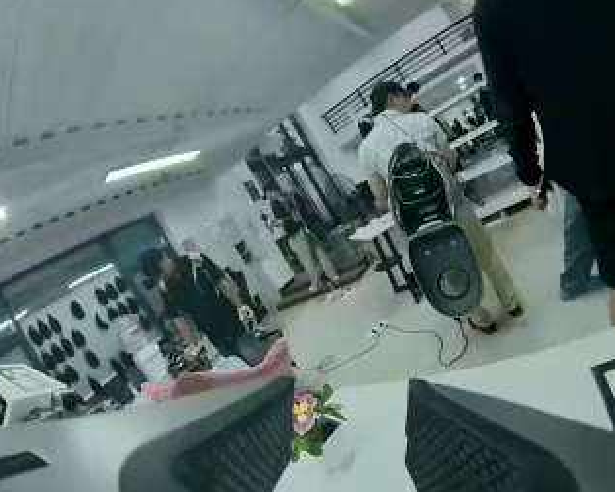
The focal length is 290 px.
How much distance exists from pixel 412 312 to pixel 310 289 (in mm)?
2478

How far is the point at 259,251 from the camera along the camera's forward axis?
17.205 ft

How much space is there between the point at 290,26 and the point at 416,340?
120.05 inches

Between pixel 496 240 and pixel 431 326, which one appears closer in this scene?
pixel 431 326

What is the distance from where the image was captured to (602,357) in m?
0.280

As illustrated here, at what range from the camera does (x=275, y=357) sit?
175.1 cm

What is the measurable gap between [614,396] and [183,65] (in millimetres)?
3149

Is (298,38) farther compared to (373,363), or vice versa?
(298,38)

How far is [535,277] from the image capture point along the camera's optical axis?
1.670 metres

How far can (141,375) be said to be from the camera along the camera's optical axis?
3.682 metres

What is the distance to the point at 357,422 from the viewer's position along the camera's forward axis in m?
0.520

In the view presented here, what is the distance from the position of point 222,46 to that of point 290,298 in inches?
142.38

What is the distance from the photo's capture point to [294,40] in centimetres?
278.9

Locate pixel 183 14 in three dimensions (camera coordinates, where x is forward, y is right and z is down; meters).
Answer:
(1.772, -0.961, -1.642)

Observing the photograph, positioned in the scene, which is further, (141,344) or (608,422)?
(141,344)

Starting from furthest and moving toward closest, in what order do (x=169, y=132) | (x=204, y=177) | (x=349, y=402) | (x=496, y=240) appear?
(x=204, y=177), (x=169, y=132), (x=496, y=240), (x=349, y=402)

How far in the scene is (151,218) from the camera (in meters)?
4.681

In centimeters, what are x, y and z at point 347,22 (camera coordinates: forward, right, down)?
(262.2, 34.5, -234.2)

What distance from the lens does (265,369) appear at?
1.633 m

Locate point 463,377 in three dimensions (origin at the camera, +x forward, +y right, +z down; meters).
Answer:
(0.452, 0.268, 0.237)

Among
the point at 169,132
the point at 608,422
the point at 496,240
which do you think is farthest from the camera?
the point at 169,132

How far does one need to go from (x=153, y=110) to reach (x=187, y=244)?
2.253m

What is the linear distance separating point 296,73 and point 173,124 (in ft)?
5.414
